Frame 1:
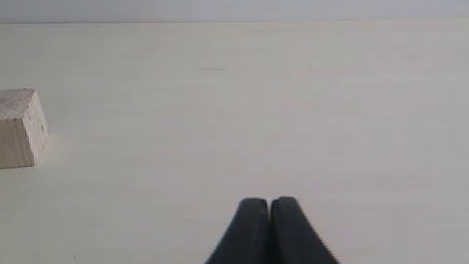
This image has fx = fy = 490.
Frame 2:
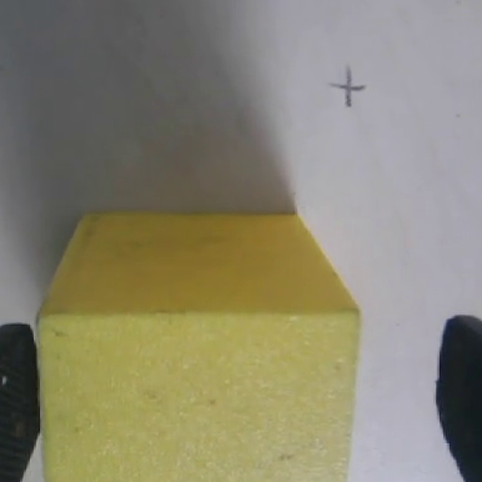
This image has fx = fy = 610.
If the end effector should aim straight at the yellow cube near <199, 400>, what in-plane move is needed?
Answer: Translate 0.8 cm left and 0.4 cm down.
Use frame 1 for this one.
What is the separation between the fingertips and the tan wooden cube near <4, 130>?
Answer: Roughly 35.4 cm.
